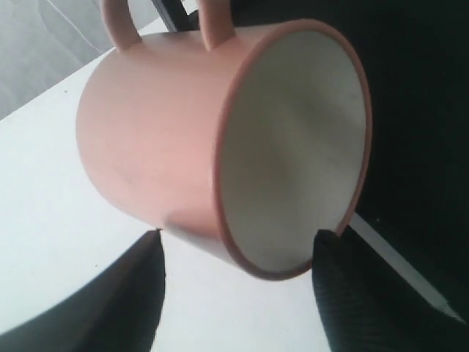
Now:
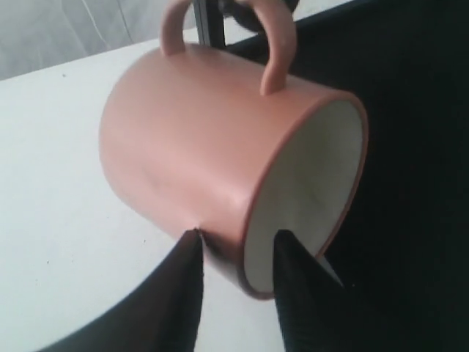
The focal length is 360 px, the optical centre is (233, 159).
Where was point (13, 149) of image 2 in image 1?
[38, 174]
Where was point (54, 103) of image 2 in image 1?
[63, 121]
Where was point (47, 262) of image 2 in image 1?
[93, 269]
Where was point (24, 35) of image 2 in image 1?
[21, 65]
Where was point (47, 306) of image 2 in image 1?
hidden
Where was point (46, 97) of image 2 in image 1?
[55, 118]
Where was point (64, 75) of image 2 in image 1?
[65, 92]
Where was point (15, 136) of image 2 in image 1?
[36, 161]
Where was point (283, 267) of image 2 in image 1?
on the gripper
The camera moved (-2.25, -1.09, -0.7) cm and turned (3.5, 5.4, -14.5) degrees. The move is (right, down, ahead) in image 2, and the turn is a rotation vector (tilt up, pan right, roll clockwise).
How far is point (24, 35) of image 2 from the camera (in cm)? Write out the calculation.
Match in image 1: (21, 65)
Lens distortion: small
Corrected for the turn = (21, 65) rotated by (-3.5, -5.4, 14.5) degrees = (7, 27)
Shift in x = 7 - 24 = -17 px
Pixels from centre = 7 - 233 = -226 px
Depth = (focal length * move right - pixels from centre * move ahead) / shift = (360 * (-2.25) - (-226) * (-0.7)) / (-17) = (-810 - 158.2) / (-17) = -968.2 / (-17) = 57.0 cm
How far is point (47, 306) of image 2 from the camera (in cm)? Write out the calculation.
Match in image 1: hidden, so can't triangulate
Estimated depth ~ 33.9 cm
